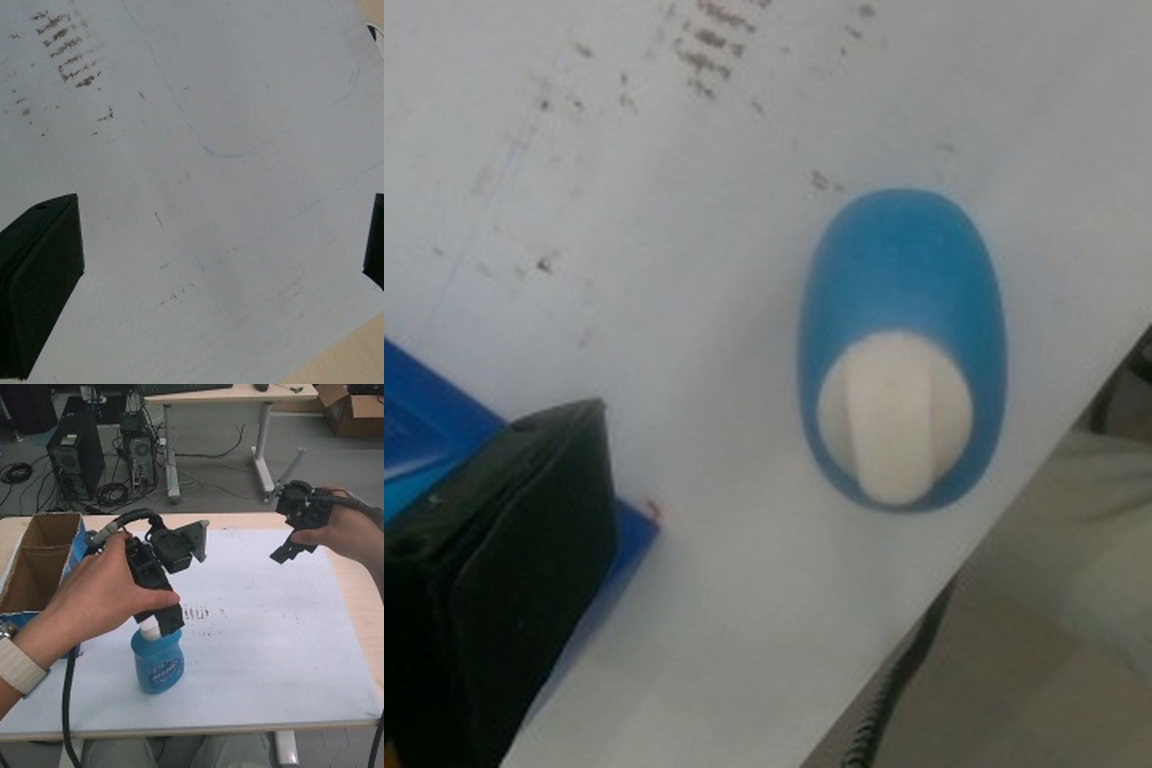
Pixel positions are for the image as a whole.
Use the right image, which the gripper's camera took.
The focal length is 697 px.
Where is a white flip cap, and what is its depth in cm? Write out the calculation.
Position in the image: (897, 372)
Opposite edges: (842, 470), (944, 355)
Size in pixels = √((944 - 842)² + (470 - 355)²) = 154 px
Physical size ≈ 3.3 cm
Depth = focal length · physical size / size in pixels = 697 · 3.3 / 154 = 14.9 cm
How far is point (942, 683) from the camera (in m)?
1.096
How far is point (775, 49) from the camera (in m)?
0.312
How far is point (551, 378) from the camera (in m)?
0.358
